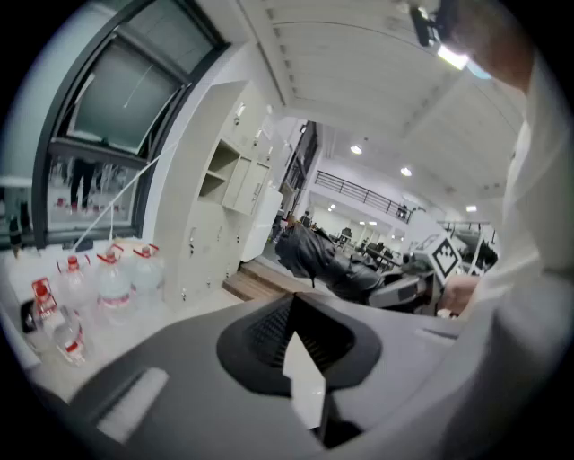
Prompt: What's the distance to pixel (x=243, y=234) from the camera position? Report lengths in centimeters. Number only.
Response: 147.9

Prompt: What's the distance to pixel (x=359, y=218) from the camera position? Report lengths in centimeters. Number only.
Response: 457.6

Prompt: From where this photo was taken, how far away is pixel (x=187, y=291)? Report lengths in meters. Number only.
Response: 0.899

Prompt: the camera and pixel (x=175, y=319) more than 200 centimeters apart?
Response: No

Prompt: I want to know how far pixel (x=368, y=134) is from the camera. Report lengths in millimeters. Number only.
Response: 1587

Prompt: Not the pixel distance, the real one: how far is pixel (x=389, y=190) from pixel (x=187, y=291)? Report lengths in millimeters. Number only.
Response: 6129

